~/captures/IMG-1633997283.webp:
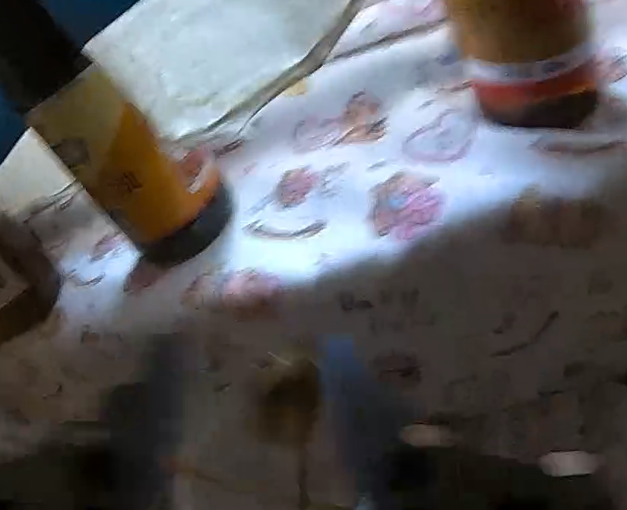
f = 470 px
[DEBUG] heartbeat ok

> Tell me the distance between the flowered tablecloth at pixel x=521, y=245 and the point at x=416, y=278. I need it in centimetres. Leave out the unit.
4.1
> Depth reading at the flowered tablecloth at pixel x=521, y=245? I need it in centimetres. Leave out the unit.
15.8
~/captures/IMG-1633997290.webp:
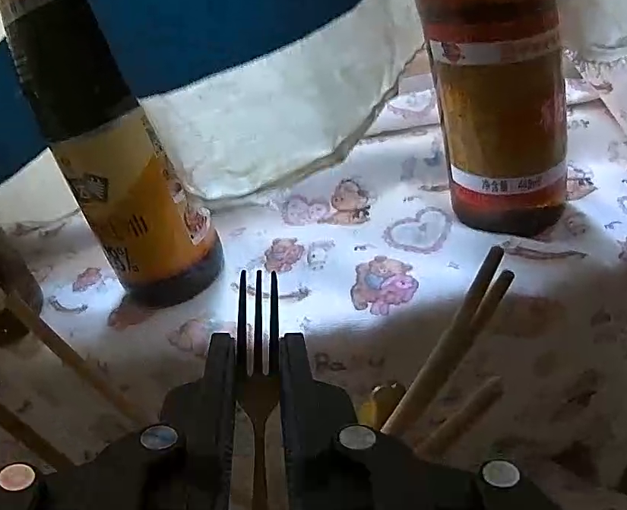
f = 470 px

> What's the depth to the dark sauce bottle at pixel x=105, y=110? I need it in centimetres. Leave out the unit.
17.3
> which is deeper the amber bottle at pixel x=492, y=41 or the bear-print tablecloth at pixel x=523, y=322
bear-print tablecloth
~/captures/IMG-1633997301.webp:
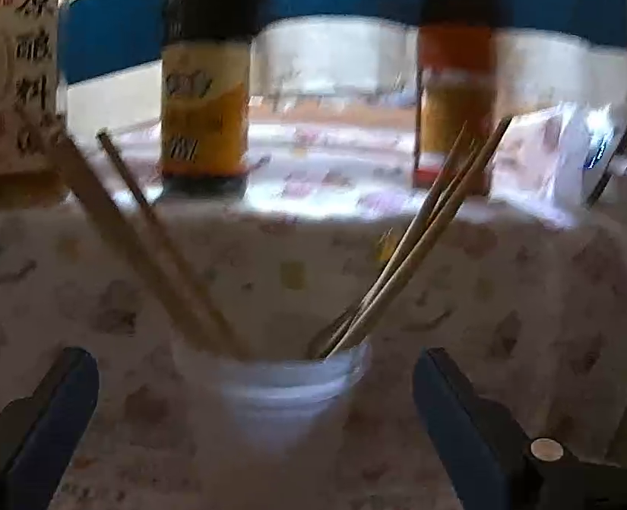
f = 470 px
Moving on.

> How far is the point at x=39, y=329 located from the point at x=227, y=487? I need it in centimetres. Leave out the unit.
15.0
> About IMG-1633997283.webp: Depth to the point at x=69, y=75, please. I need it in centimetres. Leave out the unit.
15.2
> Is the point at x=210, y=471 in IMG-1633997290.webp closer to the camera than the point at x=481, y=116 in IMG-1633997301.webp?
yes
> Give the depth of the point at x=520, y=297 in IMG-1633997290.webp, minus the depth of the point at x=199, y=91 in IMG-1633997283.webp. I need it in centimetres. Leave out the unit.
6.2
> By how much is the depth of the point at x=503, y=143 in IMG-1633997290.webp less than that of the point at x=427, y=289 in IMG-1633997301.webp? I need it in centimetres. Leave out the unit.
10.7
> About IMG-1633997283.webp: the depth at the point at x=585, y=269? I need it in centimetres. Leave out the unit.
16.5
